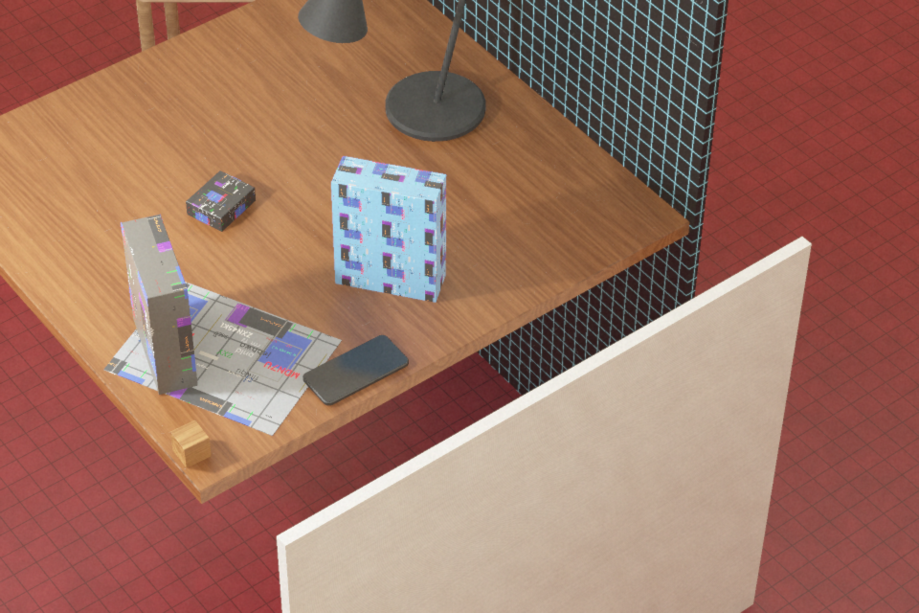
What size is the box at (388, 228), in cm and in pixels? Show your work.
Physical size ~ 17.0 cm
Edges: (333, 219), (445, 239)
Size in pixels = sqrt((445 - 333)**2 + (239 - 219)**2) = 114 px
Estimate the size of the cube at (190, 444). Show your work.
Physical size ~ 5.5 cm
Edges: (182, 426), (199, 461)
Size in pixels = sqrt((199 - 182)**2 + (461 - 426)**2) = 39 px
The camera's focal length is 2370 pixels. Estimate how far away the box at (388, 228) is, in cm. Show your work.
Distance from the camera = focal length * physical size / size in pixels = 2370 * 17.0 / 114 = 353.4 cm
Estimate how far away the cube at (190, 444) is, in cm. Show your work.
Distance from the camera = focal length * physical size / size in pixels = 2370 * 5.5 / 39 = 334.2 cm
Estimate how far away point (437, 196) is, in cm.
346.8
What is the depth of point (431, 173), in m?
3.501
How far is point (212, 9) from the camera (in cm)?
529.9
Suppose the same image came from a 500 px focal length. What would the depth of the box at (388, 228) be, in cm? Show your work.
Distance from the camera = focal length * physical size / size in pixels = 500 * 17.0 / 114 = 74.6 cm
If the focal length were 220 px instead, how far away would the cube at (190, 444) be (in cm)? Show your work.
Distance from the camera = focal length * physical size / size in pixels = 220 * 5.5 / 39 = 31.0 cm
